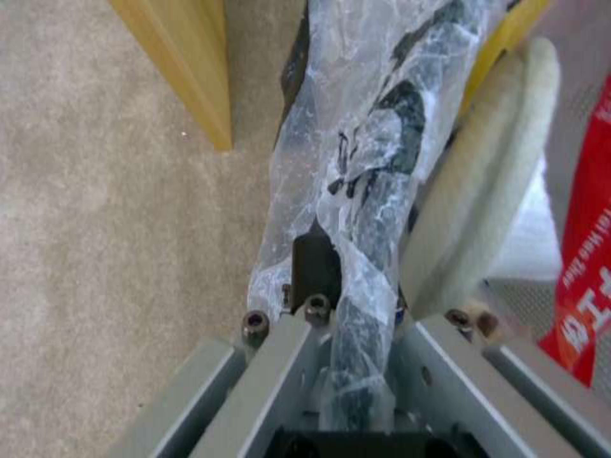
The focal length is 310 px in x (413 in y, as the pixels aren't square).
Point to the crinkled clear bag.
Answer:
(356, 140)

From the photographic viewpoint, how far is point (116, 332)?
481mm

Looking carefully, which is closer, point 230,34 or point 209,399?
point 209,399

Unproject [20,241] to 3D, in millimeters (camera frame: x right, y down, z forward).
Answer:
(-491, 13, 529)

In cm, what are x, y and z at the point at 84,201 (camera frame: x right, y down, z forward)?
(-37.8, -3.8, 52.7)

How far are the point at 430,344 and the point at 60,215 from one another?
2.089 ft

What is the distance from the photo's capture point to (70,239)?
20.41 inches

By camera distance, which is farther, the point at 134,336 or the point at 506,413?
the point at 134,336

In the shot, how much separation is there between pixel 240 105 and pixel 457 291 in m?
0.463

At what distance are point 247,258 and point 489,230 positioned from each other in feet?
1.285

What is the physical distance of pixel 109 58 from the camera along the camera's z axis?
572 millimetres

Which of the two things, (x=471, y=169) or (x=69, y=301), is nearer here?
(x=471, y=169)

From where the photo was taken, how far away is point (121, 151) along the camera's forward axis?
1.755 feet

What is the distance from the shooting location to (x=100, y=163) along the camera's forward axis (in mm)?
536

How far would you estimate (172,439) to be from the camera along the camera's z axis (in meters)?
0.067

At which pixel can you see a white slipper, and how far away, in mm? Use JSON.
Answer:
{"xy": [484, 191], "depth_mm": 121}

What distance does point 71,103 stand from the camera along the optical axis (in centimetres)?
56.5

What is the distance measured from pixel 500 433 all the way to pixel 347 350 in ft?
0.140

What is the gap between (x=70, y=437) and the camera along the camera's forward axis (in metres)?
0.461
